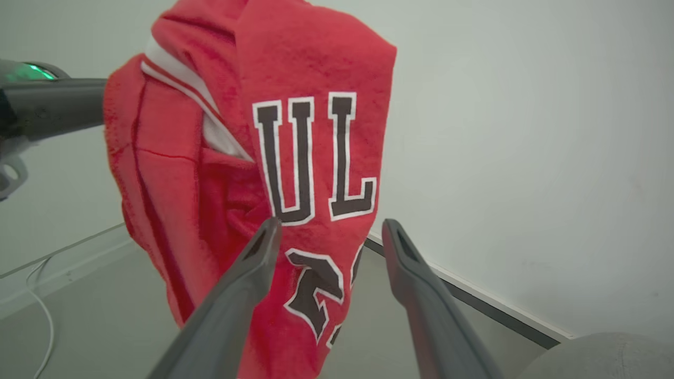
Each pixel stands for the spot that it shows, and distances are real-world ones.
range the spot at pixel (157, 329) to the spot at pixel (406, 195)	27.9 in
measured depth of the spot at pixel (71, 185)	24.4 in
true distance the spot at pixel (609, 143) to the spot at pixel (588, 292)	12.5 in
